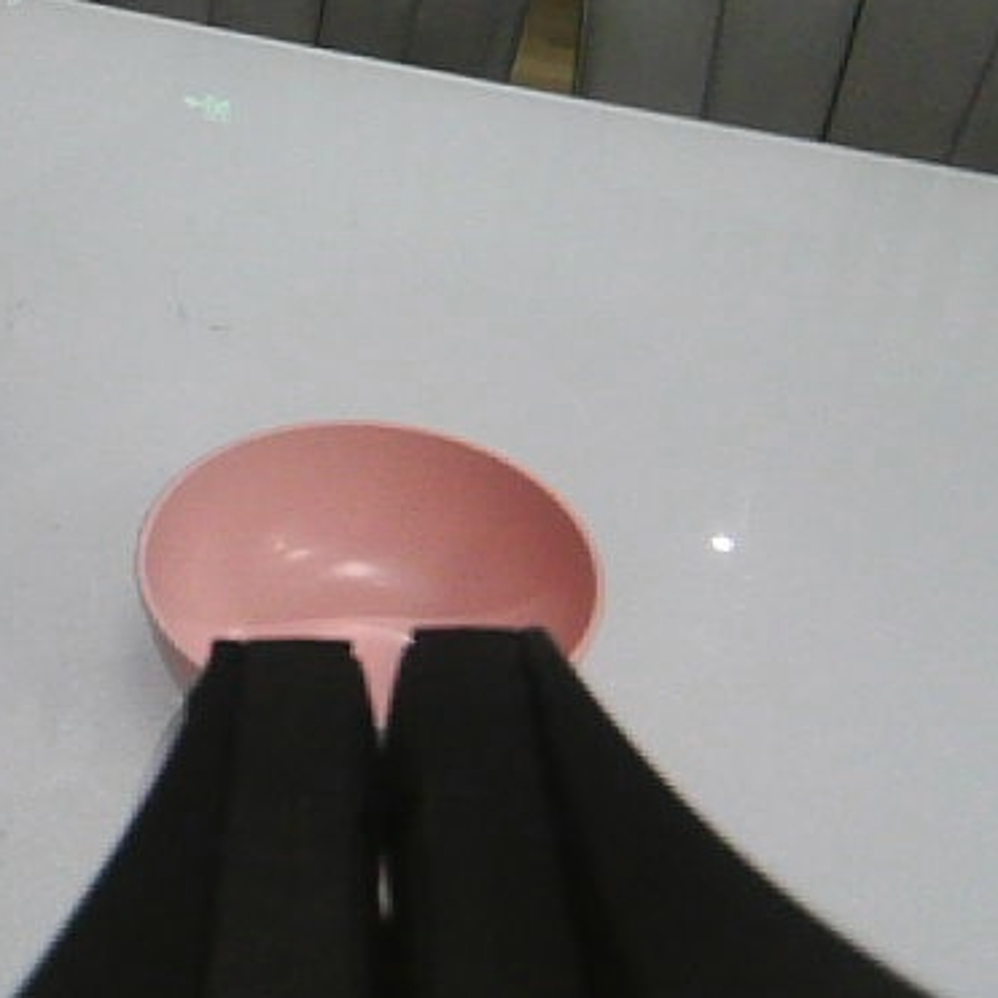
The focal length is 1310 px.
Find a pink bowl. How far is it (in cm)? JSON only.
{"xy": [342, 531], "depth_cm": 45.3}
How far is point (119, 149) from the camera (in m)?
0.77
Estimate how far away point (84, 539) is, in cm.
47.1
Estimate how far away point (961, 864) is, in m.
0.38
